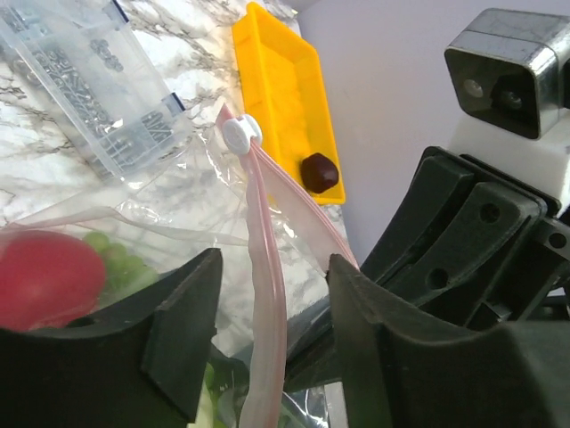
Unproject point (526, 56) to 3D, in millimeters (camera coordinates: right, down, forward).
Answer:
(81, -55, 116)

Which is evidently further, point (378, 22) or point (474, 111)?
point (378, 22)

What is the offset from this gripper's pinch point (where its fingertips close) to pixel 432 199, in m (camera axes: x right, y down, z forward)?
(0.069, -0.027, 0.001)

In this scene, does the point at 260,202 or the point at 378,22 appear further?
the point at 378,22

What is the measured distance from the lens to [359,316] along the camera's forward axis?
86 millimetres

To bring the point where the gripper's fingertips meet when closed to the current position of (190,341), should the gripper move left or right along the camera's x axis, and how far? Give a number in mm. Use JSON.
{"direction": "left", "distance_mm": 23}

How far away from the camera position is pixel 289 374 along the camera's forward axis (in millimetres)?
150

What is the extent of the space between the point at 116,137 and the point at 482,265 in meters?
0.40

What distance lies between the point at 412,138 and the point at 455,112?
0.10 meters

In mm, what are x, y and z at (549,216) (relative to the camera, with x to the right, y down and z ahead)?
(104, -1, 137)

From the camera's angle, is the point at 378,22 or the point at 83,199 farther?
the point at 378,22

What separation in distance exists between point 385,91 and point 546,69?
0.79 meters

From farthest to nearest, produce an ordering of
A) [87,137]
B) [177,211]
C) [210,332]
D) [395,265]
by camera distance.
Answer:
[177,211] > [87,137] > [395,265] > [210,332]

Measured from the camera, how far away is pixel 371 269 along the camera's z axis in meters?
0.16

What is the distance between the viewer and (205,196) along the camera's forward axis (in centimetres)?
52.1

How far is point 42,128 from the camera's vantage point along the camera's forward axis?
1.154 feet

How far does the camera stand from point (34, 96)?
0.35m

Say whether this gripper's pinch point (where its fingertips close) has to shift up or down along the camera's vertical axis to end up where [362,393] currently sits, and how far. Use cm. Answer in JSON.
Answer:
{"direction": "down", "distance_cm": 2.2}

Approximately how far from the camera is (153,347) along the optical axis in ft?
0.25

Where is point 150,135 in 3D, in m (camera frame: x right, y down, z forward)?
(-0.173, -0.104, 0.440)

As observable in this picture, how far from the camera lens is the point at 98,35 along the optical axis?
409mm

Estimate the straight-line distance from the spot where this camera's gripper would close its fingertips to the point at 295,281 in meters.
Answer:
0.53

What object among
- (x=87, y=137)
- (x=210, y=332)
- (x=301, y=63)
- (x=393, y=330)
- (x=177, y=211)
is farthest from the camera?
(x=301, y=63)

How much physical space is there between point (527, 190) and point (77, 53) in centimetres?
45.5

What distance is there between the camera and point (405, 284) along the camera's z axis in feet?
0.49

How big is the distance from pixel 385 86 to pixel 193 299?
0.86 metres

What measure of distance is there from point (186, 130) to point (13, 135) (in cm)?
19.8
